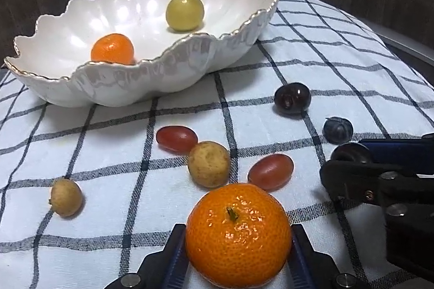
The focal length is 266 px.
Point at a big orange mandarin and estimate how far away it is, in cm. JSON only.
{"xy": [239, 243], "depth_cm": 9.4}
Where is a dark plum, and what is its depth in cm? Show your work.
Pixel: (292, 99)
Opposite edges: (273, 99), (310, 99)
Size in the image = 310 − 273 = 37 px
Actual size ≈ 2.8 cm
Distance = focal length × actual size ÷ size in the image = 266 × 2.8 ÷ 37 = 20.1 cm
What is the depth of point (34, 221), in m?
0.136
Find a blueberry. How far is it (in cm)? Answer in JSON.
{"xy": [337, 129], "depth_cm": 17.5}
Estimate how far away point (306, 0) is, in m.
0.369
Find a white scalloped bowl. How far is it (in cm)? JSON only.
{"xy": [137, 74], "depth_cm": 15.2}
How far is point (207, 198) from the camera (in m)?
0.111
